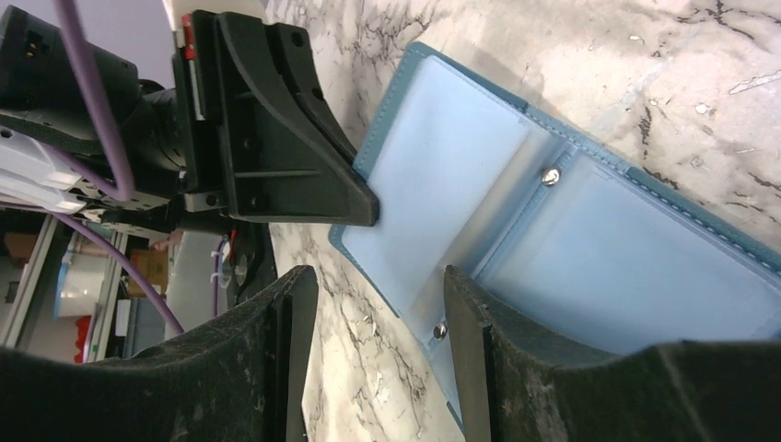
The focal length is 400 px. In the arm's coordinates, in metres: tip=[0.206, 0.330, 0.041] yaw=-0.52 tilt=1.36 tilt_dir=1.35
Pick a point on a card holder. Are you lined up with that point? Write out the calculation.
Card holder: at (513, 203)
Spot straight below the gripper: (420, 280)
Error right in the picture ≈ 0.048 m
Error up in the picture ≈ 0.017 m
Picture right, in the arm's axes = (cos(yaw), sin(yaw)) = (cos(-0.52), sin(-0.52)) = (0.868, -0.497)
Picture up, in the arm's axes = (-sin(yaw), cos(yaw)) = (0.497, 0.868)
Move = error right × picture right + error up × picture up = 0.048 × (0.868, -0.497) + 0.017 × (0.497, 0.868) = (0.050, -0.009) m
Goal = tip + move = (0.206, 0.330) + (0.050, -0.009) = (0.256, 0.321) m
Length of the move = √(0.050² + (-0.009)²) = 0.051 m
Lined up (within 0.02 m)? 0.051 ≥ 0.02, so no
